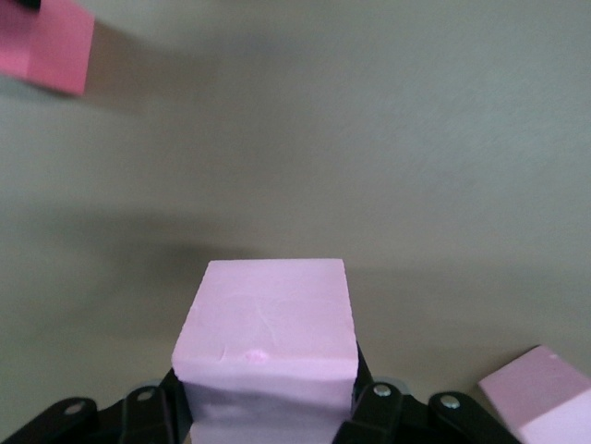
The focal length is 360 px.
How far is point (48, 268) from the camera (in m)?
0.306
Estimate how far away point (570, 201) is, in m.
0.289
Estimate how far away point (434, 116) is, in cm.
28.0
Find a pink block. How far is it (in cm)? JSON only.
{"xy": [265, 363], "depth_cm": 12.4}
